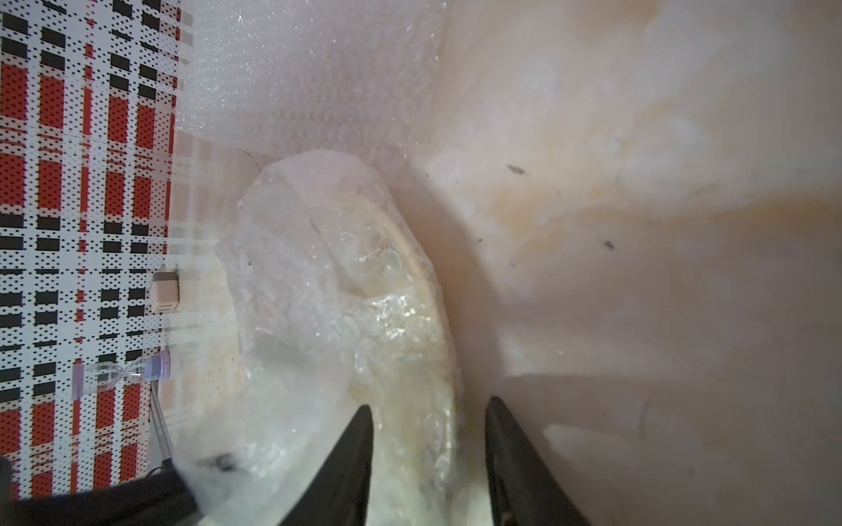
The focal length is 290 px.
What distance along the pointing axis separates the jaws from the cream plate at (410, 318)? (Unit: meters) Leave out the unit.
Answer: 0.026
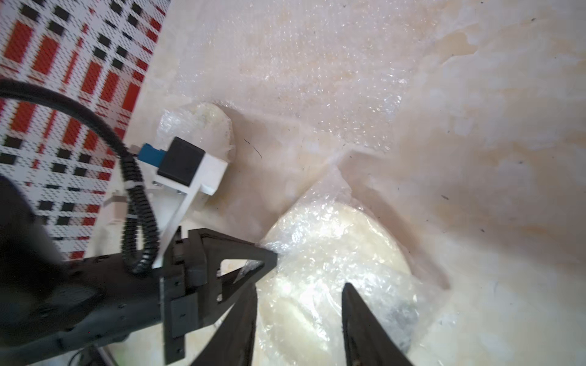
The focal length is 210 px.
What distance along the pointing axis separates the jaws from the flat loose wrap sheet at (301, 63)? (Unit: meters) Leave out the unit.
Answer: 0.265
